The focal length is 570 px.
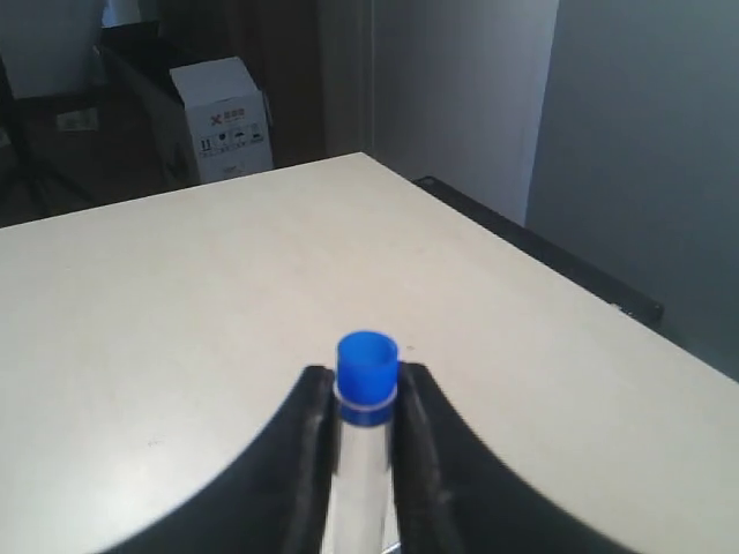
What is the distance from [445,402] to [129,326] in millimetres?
455

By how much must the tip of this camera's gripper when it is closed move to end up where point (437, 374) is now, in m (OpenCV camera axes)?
(0.055, 0.063, 0.327)

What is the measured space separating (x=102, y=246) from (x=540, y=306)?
0.455 metres

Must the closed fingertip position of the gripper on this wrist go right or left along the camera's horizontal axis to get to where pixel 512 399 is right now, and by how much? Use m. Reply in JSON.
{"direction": "right", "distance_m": 0.108}

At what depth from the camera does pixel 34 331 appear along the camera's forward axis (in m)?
0.488

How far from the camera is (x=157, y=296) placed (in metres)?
0.535

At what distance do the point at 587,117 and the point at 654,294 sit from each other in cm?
28.5

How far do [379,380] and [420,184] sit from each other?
1.151m

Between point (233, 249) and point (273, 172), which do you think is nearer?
point (233, 249)

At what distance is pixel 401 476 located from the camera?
0.334 ft

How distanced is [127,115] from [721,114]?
150.4 cm

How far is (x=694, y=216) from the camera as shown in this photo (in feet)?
2.472

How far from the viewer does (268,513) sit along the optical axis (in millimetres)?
66

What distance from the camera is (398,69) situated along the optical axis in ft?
4.422

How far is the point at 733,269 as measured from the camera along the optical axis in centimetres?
72.6

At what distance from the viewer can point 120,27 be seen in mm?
1733

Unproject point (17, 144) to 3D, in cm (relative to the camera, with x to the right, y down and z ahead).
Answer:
(-81.2, -25.2, 133.4)

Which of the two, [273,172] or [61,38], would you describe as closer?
[273,172]

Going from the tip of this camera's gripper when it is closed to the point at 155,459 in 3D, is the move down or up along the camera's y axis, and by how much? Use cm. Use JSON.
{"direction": "down", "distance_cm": 10.4}

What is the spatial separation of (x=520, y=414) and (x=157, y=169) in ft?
5.271

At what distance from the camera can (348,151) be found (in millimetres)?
1727

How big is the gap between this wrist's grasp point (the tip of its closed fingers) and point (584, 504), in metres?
0.293

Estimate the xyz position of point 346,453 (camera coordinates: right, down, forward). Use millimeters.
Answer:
(-4, 39, 111)

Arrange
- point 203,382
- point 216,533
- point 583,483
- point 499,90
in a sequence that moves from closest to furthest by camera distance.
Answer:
1. point 216,533
2. point 583,483
3. point 203,382
4. point 499,90

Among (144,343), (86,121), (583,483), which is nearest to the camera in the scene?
(583,483)

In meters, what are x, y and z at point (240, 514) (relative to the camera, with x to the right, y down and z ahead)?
(-0.015, 0.030, 0.066)

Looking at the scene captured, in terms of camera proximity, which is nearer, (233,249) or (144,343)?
(144,343)
